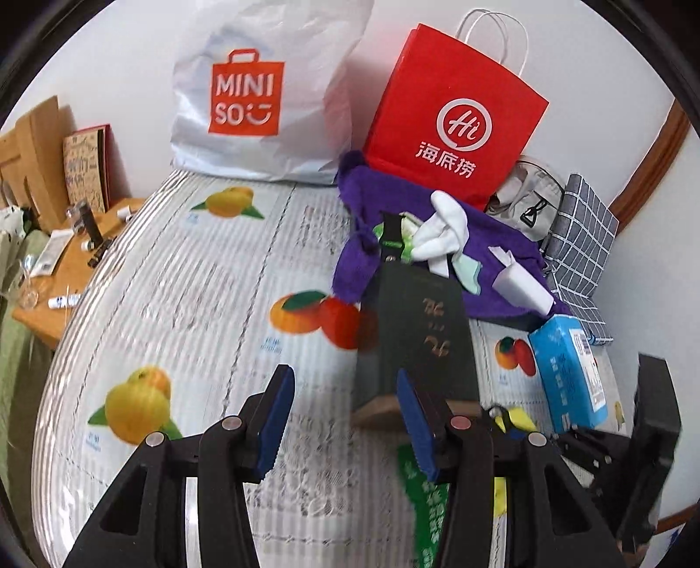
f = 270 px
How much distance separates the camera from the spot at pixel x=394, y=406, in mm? 145 mm
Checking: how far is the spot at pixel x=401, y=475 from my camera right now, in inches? 6.8 in
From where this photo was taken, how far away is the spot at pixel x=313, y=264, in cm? 26.5 cm
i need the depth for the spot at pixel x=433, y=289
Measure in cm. 20.4 cm
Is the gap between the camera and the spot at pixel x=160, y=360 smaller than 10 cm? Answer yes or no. No
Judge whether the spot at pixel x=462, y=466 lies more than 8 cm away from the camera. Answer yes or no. No
